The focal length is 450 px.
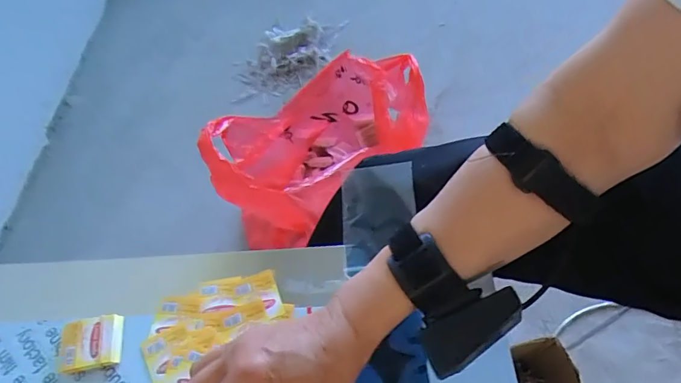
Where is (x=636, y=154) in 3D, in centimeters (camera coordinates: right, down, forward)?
(18.1, -2.3, 27.2)

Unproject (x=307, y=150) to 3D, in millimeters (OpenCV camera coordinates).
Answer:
(-71, -88, 958)

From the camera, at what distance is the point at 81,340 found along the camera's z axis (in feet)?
1.199

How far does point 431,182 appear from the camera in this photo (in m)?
0.405

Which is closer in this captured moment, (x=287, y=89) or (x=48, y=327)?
(x=48, y=327)

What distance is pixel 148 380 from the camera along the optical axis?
356mm

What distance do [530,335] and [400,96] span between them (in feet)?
1.589

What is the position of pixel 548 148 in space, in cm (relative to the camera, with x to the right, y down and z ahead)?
(12.9, -2.7, 27.6)

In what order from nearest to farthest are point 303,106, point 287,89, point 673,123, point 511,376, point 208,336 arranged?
1. point 673,123
2. point 511,376
3. point 208,336
4. point 303,106
5. point 287,89

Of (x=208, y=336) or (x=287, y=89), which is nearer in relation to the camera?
(x=208, y=336)

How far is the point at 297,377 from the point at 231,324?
0.117m

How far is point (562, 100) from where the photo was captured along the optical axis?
26.7cm

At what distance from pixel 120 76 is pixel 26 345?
1.075 m

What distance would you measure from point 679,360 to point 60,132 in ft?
4.727

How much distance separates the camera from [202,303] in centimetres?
38.9

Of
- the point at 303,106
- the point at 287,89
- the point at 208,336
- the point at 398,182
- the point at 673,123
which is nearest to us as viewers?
the point at 673,123

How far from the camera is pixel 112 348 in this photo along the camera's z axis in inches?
14.38

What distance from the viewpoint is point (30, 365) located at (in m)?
0.371

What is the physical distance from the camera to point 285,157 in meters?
0.904

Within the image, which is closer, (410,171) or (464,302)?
(464,302)

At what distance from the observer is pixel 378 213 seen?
406 mm

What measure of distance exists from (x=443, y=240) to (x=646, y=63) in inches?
5.85

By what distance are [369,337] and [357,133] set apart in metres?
0.739
